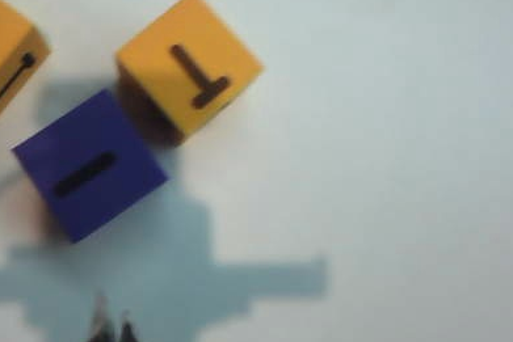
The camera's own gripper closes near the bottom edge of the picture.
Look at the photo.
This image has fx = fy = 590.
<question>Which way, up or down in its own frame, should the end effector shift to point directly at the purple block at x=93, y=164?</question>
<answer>You'd move down.</answer>
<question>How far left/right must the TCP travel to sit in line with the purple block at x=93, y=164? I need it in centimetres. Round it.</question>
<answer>About 3cm to the left.</answer>
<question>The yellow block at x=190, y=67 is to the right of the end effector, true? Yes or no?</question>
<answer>yes</answer>
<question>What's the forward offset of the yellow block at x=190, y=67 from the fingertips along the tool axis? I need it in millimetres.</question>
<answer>182mm.</answer>
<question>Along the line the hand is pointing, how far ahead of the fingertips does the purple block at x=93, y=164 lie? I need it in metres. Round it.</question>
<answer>I'd say 0.15m.</answer>
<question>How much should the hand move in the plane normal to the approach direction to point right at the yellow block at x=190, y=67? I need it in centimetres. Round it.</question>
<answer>It's 1cm to the right and 5cm down in the gripper's frame.</answer>
